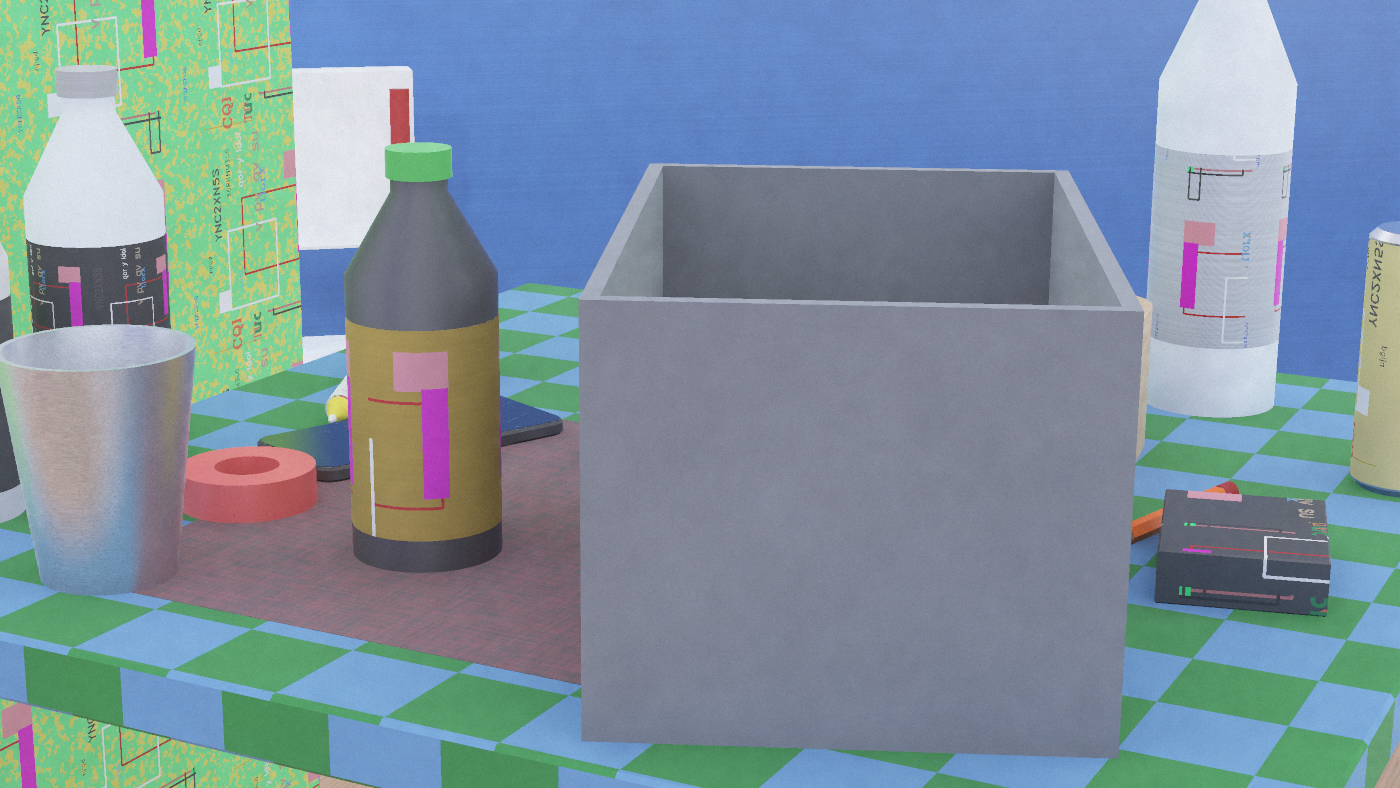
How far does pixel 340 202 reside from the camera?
3.328 meters

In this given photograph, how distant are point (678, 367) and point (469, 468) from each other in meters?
0.242

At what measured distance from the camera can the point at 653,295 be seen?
3.511ft

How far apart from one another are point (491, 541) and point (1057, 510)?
325 mm

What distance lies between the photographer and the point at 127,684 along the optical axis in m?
0.947

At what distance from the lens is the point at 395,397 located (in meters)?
1.033

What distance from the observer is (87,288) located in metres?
1.146

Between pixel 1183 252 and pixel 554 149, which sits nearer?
pixel 1183 252

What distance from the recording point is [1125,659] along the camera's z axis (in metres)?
0.957

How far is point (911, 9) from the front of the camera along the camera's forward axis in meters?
3.835

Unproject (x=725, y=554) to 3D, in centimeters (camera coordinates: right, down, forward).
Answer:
(0.9, 5.9, 84.9)

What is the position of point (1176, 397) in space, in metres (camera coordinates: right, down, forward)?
(0.272, 0.002, 1.324)

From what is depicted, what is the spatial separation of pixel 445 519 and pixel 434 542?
0.012 m

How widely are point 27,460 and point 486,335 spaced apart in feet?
0.678

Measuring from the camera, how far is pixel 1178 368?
51.97 inches

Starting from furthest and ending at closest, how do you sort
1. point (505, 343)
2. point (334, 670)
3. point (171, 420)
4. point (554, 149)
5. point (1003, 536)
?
point (554, 149), point (505, 343), point (171, 420), point (334, 670), point (1003, 536)

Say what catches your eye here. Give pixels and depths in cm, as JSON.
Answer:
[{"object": "cup", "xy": [101, 451], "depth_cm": 99.7}, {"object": "box", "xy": [1243, 553], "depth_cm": 101.1}]

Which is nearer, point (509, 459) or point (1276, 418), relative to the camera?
point (509, 459)
